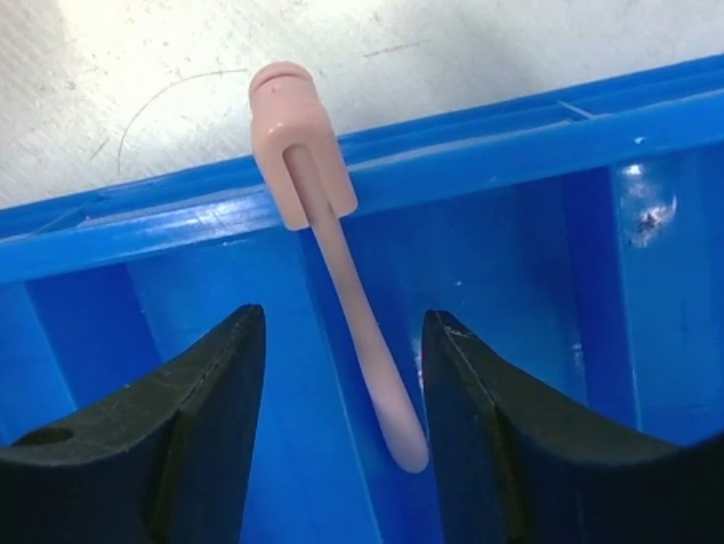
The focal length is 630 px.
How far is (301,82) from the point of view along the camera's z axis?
4.70 inches

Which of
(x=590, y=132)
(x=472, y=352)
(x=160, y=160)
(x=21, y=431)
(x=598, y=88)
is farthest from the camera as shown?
(x=21, y=431)

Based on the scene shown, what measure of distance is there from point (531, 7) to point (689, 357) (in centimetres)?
14.2

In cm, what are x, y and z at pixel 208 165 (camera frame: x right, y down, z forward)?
(-5.6, -3.9, 22.6)

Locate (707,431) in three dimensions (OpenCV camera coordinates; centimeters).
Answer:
(13.6, 6.2, 25.0)

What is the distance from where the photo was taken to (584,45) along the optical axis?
0.668 feet

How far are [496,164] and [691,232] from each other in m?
0.12

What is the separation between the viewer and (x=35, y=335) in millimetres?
253

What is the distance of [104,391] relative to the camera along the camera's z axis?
0.706 ft

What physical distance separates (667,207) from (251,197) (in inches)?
5.98

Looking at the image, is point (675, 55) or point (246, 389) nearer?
point (246, 389)

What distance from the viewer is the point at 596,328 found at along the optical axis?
214 mm

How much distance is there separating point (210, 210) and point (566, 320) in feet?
0.48

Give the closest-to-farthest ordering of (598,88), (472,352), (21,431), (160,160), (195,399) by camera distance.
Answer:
(195,399), (472,352), (598,88), (160,160), (21,431)

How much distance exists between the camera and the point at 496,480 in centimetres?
7.6

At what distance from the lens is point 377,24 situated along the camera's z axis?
205 millimetres

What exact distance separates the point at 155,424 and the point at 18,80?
192 mm

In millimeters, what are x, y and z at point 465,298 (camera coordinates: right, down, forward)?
(39, 10, 236)

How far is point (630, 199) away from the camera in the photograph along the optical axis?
218 millimetres

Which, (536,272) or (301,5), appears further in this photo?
(536,272)

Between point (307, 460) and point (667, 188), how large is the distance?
17.5 cm

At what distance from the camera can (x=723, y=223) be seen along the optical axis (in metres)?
0.22

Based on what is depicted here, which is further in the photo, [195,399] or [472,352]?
[472,352]
